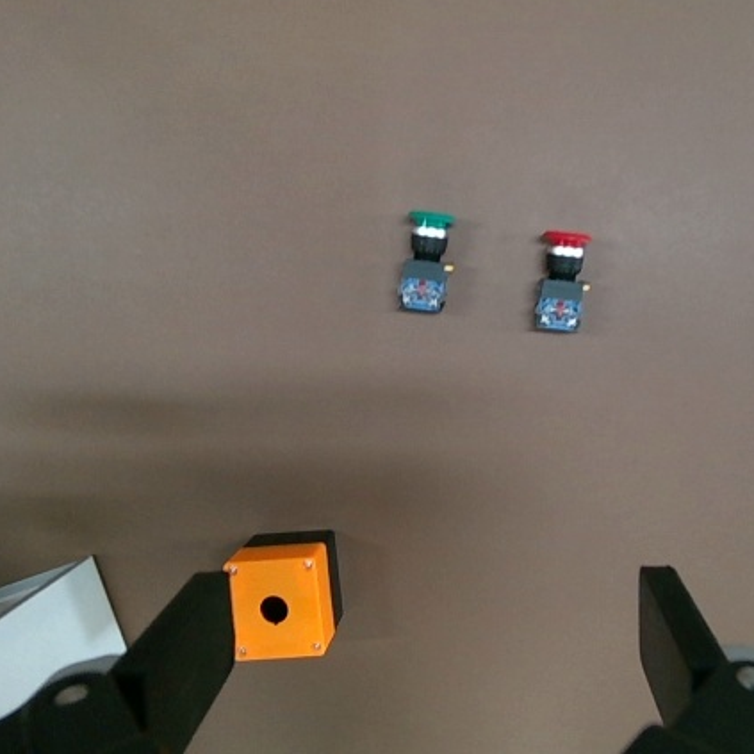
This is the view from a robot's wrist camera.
How much should the end effector move right or left, up or down, and forward or back to get to the green-capped button near (426, 264) in centimeters? Roughly is fine.
left 3 centimeters, up 7 centimeters, forward 39 centimeters
How much should the end effector move right or left, up or down, and forward or back to get to the red-capped button near (564, 282) in centimeters? Roughly is fine.
right 8 centimeters, up 5 centimeters, forward 38 centimeters
How much should the end effector move right or left, up or down, and forward or back to get to the orange box near (280, 598) in centimeters? Roughly is fine.
left 14 centimeters, down 19 centimeters, forward 35 centimeters
